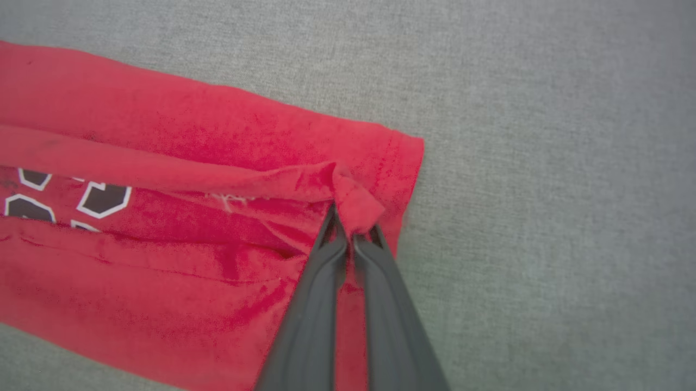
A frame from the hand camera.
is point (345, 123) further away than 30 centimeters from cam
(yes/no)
No
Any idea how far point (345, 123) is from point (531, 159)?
10.0 centimeters
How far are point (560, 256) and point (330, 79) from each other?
15.1 centimeters
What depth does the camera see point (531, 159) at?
13.8 centimeters
